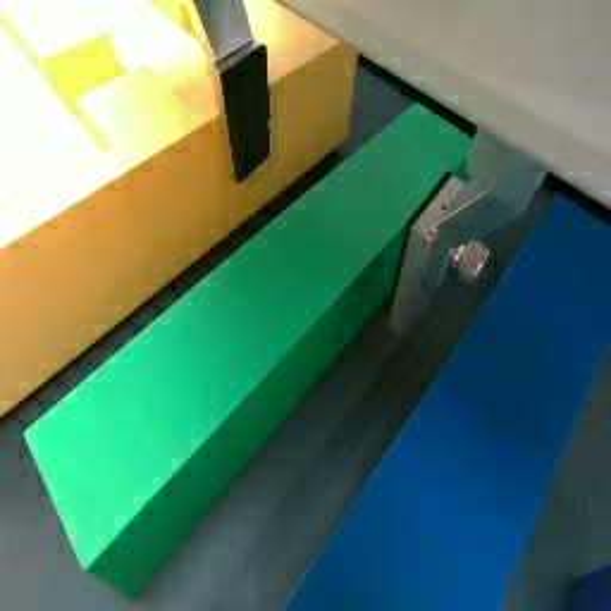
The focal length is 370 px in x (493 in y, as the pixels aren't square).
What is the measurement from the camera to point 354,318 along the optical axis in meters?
0.156

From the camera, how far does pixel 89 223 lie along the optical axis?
12.9 cm

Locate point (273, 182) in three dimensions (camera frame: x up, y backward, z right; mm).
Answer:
(48, -195, -13)

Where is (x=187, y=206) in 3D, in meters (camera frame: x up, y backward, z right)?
(0.032, -0.159, -0.048)

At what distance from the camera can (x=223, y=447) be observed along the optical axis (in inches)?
4.53

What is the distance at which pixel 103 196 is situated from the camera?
129 mm

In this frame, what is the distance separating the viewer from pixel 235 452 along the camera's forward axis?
124mm

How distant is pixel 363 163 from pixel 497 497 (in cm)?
11.3

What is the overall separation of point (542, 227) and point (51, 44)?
0.745ft

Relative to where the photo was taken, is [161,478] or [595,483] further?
[595,483]

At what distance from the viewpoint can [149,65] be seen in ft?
0.593

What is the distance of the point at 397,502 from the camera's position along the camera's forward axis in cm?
9.8

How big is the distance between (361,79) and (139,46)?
0.155 meters

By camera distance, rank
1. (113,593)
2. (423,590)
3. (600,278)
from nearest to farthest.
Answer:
1. (423,590)
2. (113,593)
3. (600,278)

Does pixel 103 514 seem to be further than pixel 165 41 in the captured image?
No

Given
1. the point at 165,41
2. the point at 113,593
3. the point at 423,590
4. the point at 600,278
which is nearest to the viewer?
the point at 423,590

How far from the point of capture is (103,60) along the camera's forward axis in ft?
0.599

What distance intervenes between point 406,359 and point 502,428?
2.20 inches

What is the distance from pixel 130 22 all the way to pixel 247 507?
19.4cm

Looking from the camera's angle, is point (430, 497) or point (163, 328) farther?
point (163, 328)

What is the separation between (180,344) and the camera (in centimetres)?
11.8

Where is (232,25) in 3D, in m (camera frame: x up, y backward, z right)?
(0.082, -0.145, -0.026)

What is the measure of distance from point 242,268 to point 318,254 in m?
0.029
